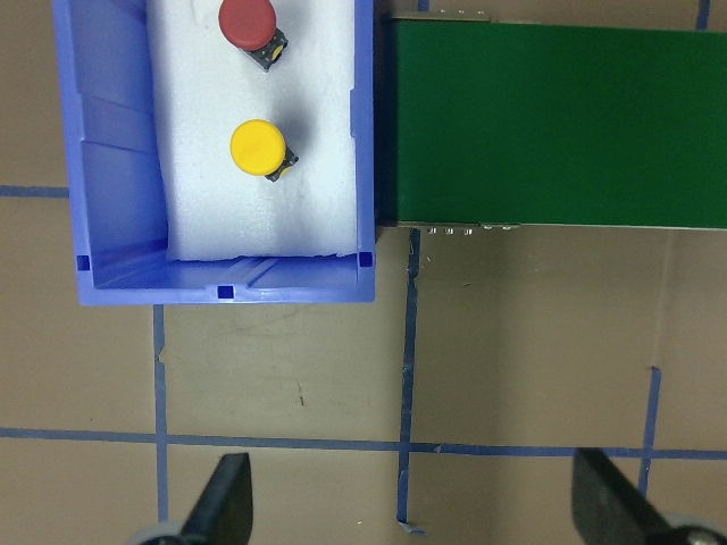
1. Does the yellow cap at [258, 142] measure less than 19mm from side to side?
No
